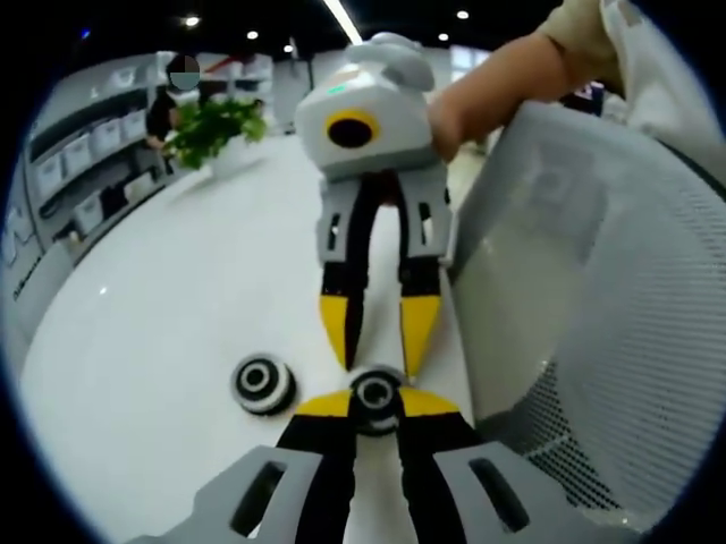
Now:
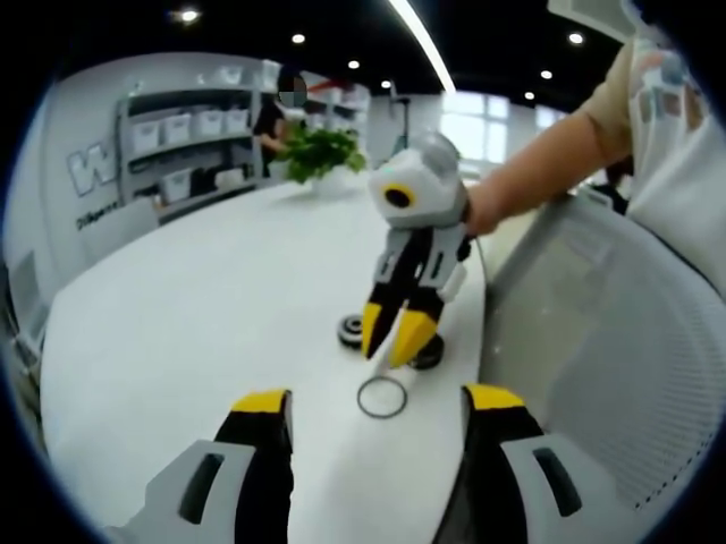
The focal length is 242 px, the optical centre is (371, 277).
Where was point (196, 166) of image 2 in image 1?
[104, 185]
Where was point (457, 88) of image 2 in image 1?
[364, 39]
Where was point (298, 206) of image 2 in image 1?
[200, 196]
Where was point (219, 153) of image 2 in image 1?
[124, 163]
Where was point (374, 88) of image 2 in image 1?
[276, 55]
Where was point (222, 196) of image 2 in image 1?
[136, 207]
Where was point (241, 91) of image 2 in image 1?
[135, 91]
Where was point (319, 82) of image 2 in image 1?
[217, 61]
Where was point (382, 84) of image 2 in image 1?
[285, 49]
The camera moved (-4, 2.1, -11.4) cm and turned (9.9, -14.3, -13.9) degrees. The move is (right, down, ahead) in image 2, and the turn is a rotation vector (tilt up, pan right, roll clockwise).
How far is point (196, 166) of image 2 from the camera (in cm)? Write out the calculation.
Match in image 1: (104, 185)
Lens distortion: too large to triangulate
Depth by eye ≈ 188.3 cm
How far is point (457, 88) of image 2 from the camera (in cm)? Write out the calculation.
Match in image 1: (364, 39)
Lens distortion: too large to triangulate
Depth by eye ≈ 343.7 cm
